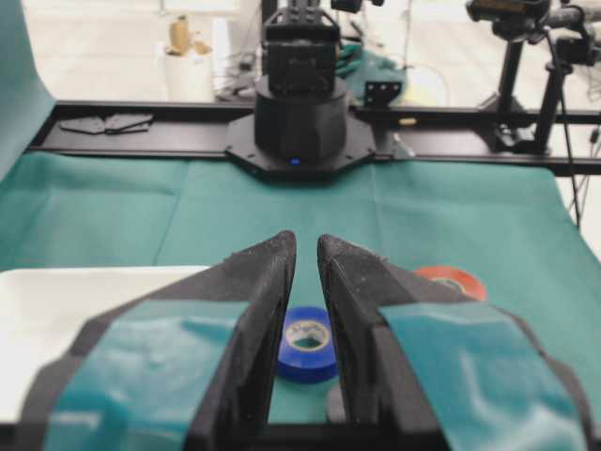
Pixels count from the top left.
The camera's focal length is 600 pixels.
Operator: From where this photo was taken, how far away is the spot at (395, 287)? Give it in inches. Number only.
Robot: 4.4
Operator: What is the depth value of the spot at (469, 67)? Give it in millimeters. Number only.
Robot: 3169
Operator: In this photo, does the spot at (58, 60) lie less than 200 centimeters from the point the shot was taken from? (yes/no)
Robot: no
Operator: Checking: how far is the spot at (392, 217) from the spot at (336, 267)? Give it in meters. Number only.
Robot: 0.590
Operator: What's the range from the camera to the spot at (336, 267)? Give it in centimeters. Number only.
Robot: 12.9
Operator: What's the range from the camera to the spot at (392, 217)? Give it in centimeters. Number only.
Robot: 70.8
